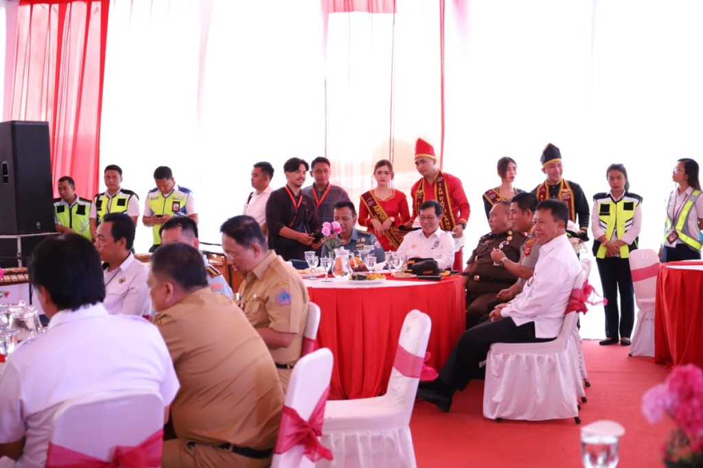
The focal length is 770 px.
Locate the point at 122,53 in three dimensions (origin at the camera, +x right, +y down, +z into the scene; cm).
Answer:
(-260, -205, 879)

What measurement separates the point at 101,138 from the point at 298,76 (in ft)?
8.30

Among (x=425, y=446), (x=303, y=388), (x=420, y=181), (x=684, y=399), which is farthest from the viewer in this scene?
(x=420, y=181)

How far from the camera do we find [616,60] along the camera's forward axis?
7.00m

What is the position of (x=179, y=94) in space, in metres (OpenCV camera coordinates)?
(-1.90, -1.54, 8.55)

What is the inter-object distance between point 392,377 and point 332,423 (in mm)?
313

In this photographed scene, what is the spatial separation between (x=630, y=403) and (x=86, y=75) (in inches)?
274

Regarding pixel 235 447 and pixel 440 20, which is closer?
pixel 235 447

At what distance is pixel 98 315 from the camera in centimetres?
198

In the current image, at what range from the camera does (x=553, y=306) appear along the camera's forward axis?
428 cm

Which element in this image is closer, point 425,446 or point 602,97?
point 425,446

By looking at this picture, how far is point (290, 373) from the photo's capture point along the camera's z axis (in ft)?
10.1

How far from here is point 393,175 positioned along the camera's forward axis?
6.67 meters

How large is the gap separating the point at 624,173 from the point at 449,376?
2.58 metres

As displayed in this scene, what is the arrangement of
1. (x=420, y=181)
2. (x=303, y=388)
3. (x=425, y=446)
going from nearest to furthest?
(x=303, y=388) → (x=425, y=446) → (x=420, y=181)

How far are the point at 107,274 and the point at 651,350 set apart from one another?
4137mm

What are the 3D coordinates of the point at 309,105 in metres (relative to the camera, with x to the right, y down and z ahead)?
(-0.44, -1.34, 8.05)

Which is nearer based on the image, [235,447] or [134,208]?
[235,447]

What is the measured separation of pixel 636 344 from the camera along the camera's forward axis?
5.80 m

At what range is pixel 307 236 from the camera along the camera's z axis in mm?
6078

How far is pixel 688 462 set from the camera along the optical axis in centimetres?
119

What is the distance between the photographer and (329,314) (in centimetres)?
459

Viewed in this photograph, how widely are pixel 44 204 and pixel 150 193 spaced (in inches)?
55.2
